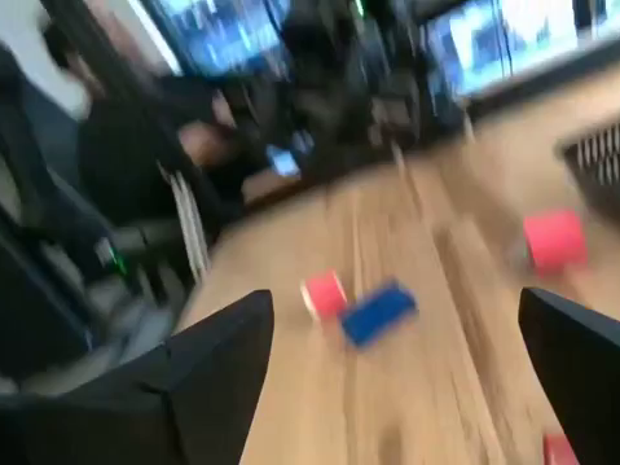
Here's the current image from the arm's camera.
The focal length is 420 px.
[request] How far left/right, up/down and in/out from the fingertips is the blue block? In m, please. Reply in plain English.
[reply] The arm brings its fingertips to the blue block by translating the gripper 0.004 metres left, 0.132 metres down and 0.208 metres forward.
